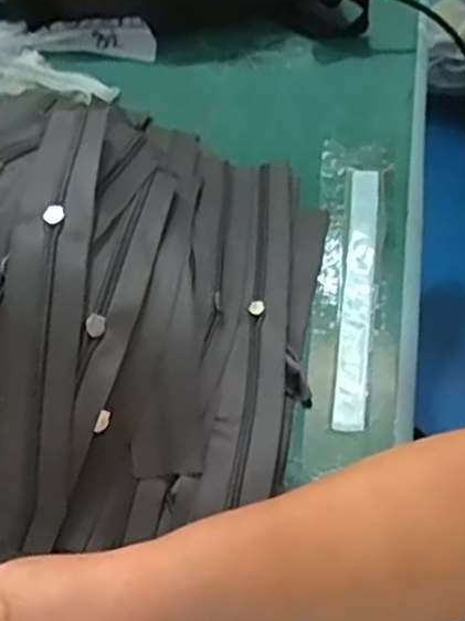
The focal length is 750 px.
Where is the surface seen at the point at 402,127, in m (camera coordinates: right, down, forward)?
(0.134, -0.142, 0.593)

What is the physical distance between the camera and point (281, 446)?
17.23 inches

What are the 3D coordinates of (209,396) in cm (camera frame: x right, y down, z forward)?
(-1.3, 5.1, 44.3)

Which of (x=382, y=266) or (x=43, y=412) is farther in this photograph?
(x=382, y=266)

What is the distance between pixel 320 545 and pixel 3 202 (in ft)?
0.81

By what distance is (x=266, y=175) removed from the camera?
0.57m

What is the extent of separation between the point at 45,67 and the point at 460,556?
0.52 meters

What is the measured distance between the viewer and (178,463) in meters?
0.42

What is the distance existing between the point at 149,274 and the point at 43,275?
0.199 feet

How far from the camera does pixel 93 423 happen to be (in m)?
0.40

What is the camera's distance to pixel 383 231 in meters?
0.53

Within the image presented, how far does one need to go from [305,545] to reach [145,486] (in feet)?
0.37

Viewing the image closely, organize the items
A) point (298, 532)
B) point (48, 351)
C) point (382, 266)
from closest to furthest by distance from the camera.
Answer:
point (298, 532)
point (48, 351)
point (382, 266)

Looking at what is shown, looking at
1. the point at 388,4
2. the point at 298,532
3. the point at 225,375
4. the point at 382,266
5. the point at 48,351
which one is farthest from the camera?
the point at 388,4

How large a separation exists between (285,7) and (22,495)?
473 millimetres

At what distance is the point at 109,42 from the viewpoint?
67.8cm

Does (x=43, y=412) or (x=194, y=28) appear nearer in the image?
(x=43, y=412)

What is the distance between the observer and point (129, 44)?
67.7 cm

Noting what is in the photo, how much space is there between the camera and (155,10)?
2.211 ft

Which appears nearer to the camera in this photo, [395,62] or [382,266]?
[382,266]

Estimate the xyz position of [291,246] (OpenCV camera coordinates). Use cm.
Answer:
(4.2, -4.4, 53.0)

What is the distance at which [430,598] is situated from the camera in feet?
1.16

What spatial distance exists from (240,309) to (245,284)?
2.0 cm
